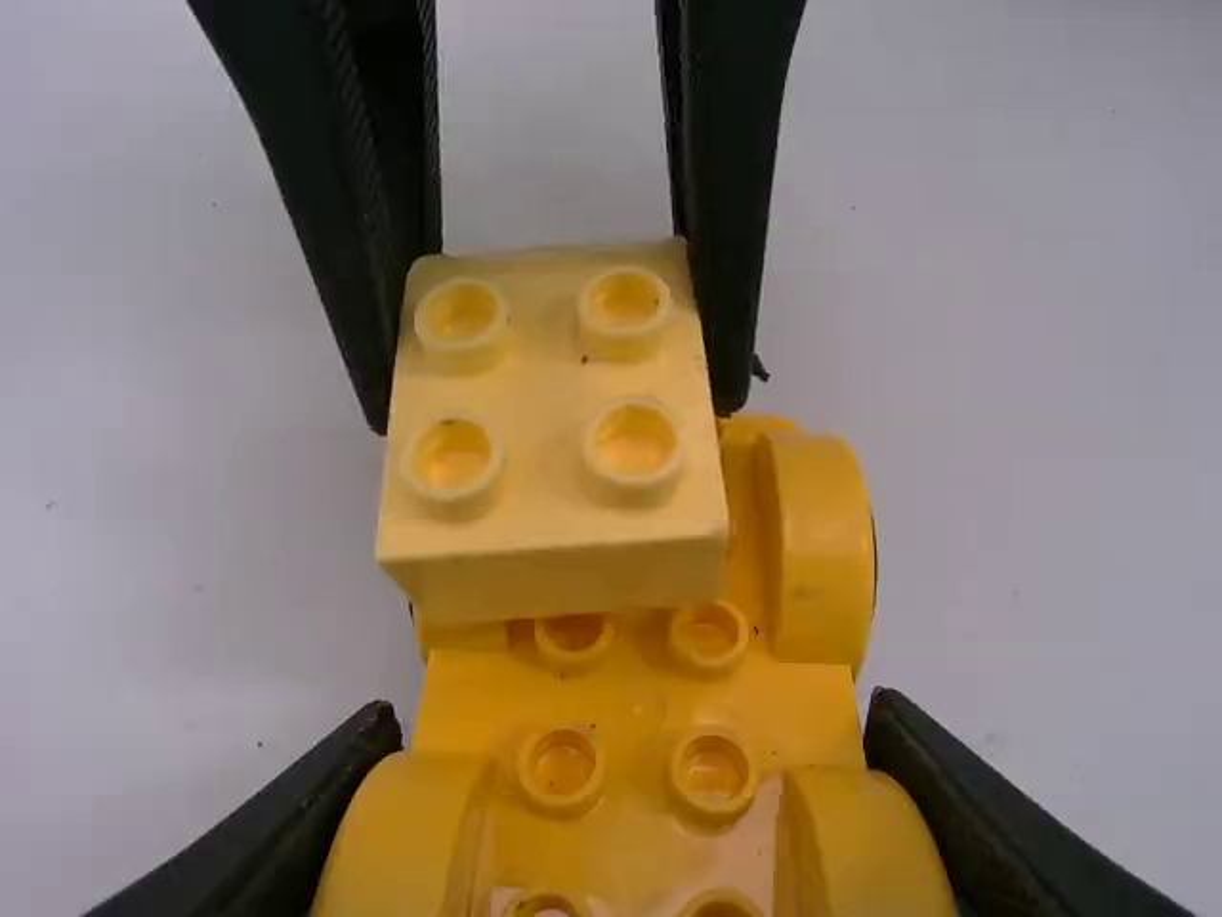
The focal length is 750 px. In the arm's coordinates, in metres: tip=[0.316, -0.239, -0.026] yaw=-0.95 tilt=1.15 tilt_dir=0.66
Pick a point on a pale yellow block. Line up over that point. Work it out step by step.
Pale yellow block: at (550, 402)
Where the gripper would land: (631, 736)
Error right in the picture ≈ -0.005 m
Error up in the picture ≈ 0.019 m
Picture right, in the arm's axes = (cos(yaw), sin(yaw)) = (cos(-0.95), sin(-0.95)) = (0.582, -0.813)
Picture up, in the arm's axes = (-sin(yaw), cos(yaw)) = (0.813, 0.582)
Move = error right × picture right + error up × picture up = -0.005 × (0.582, -0.813) + 0.019 × (0.813, 0.582) = (0.013, 0.015) m
New position = tip + move = (0.316, -0.239) + (0.013, 0.015) = (0.329, -0.224) m
Length of the move = √(0.013² + 0.015²) = 0.01985 m
Lined up before moving (within 0.02 m)? 0.01985 < 0.02, so yes
